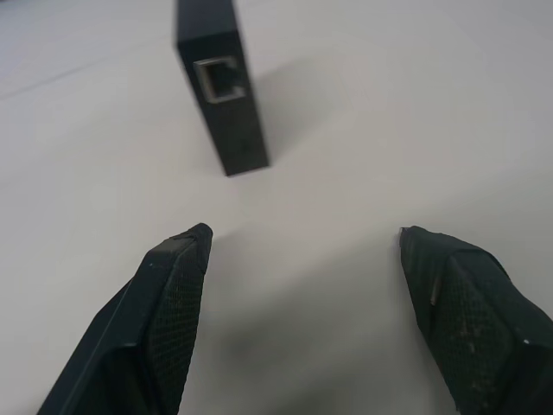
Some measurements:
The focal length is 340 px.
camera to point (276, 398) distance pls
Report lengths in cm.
roughly 9 cm
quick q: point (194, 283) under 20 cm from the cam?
yes
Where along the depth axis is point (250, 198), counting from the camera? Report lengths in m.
roughly 0.13 m
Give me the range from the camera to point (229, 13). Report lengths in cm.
roughly 10 cm
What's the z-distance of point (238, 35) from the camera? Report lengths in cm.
roughly 9 cm
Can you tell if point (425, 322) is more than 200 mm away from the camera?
no
